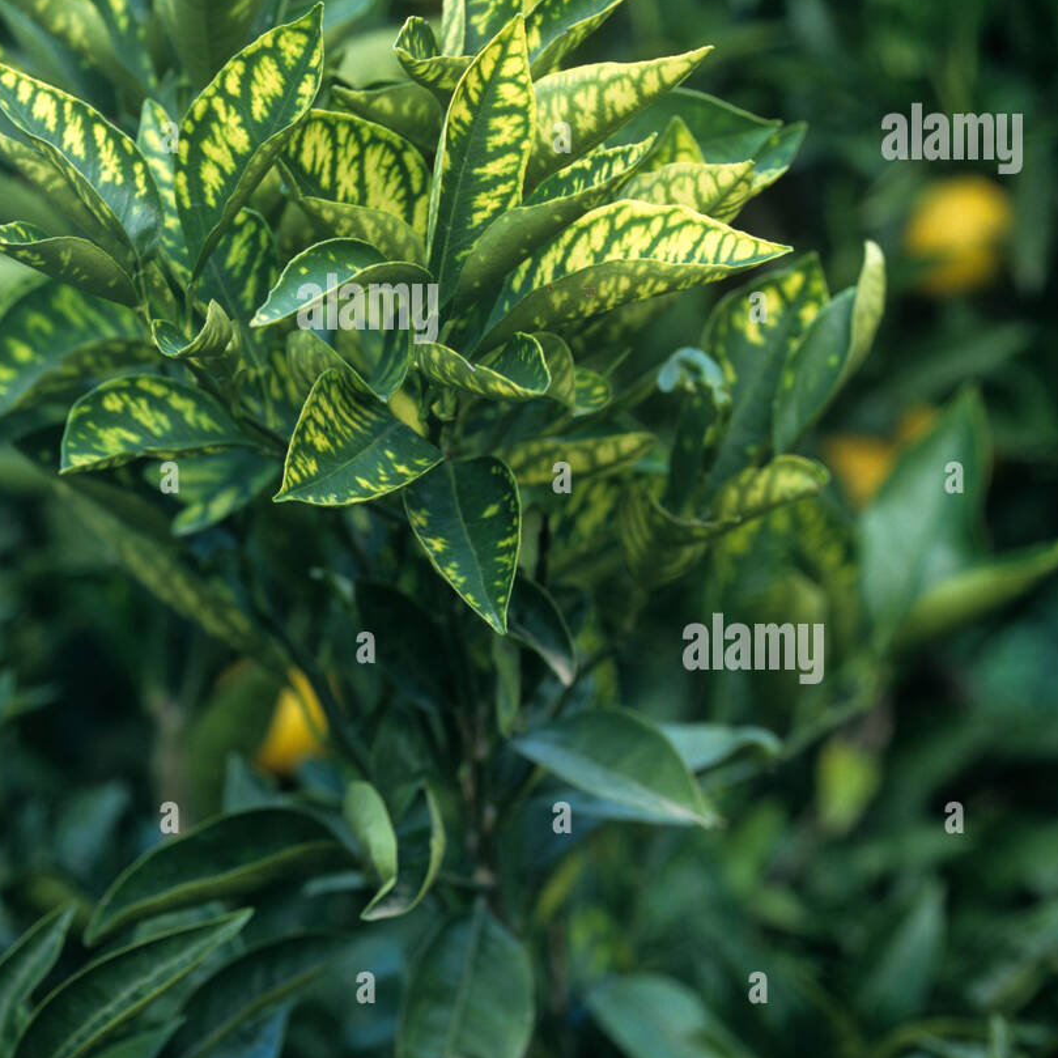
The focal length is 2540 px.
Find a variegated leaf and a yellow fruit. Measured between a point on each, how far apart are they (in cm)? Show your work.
Variegated leaf: at (619, 266), depth ≈ 71.7 cm
Yellow fruit: at (959, 234), depth ≈ 113.4 cm
Offset in the image plane ≈ 19.6 cm
Depth offset = 113.4 - 71.7 = 41.7 cm
Distance = √(offset in the image plane² + depth offset²) = √(19.6² + 41.7²) = 46.1 cm
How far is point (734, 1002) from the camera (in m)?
0.938
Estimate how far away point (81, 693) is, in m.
1.111
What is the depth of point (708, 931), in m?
0.967
